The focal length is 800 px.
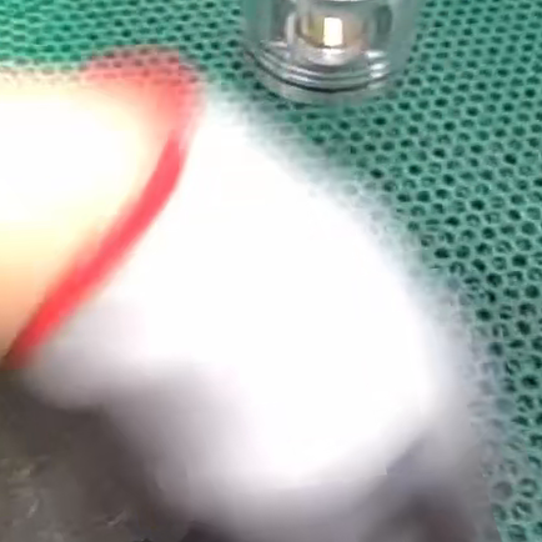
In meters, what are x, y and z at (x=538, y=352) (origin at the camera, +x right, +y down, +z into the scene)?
(0.139, 0.043, 0.427)

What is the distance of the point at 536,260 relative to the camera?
0.457 meters

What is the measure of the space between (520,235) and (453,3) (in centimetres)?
19.7

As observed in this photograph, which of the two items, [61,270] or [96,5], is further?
[96,5]

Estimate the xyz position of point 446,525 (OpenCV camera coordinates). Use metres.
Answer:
(0.040, 0.058, 0.185)

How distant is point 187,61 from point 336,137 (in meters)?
0.117

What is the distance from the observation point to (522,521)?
381mm

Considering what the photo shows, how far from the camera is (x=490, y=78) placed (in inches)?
20.98

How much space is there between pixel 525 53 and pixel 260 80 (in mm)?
179

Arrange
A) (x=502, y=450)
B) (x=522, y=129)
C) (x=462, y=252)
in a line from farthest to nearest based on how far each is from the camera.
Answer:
(x=522, y=129)
(x=462, y=252)
(x=502, y=450)

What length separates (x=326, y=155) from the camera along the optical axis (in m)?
0.492

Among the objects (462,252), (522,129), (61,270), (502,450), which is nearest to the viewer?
(61,270)

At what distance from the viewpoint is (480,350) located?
1.393 feet

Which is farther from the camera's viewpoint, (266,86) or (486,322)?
(266,86)

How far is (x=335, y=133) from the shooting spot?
1.645 ft

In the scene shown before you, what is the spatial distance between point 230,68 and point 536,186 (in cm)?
20.8

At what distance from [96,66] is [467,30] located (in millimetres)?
255

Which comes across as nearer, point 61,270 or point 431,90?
point 61,270

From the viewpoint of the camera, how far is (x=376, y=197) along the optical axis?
47.5 cm

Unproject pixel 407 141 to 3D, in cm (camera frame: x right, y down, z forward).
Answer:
(8.4, -8.0, 50.1)

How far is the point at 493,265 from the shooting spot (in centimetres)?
45.4

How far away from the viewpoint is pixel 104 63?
536 mm

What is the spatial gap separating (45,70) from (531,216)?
0.323 metres
